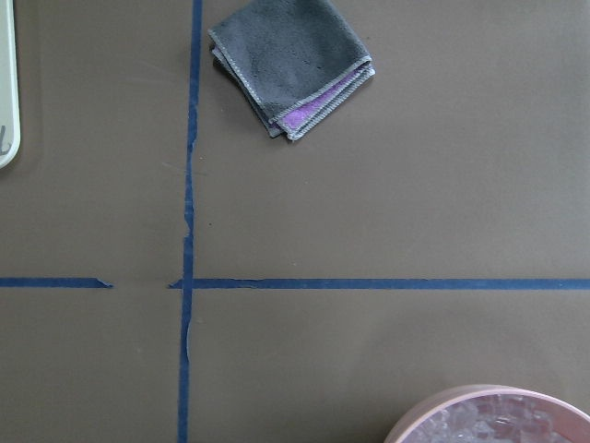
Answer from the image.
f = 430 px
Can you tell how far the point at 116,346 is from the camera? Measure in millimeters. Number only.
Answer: 414
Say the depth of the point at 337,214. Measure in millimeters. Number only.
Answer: 413
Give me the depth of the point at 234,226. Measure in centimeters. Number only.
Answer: 41.7
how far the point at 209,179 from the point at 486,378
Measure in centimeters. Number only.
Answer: 32.3
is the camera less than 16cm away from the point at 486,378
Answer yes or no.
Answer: no
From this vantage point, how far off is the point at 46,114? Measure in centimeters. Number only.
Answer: 43.5
